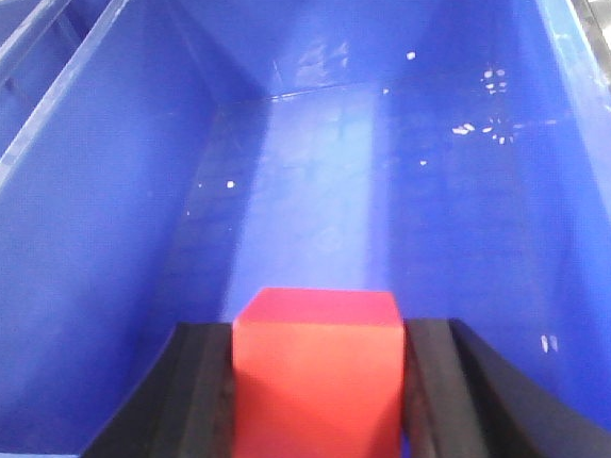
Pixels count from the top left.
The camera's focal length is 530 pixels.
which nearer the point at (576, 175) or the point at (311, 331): The point at (311, 331)
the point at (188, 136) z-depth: 55.3 cm
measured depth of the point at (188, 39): 57.0 cm
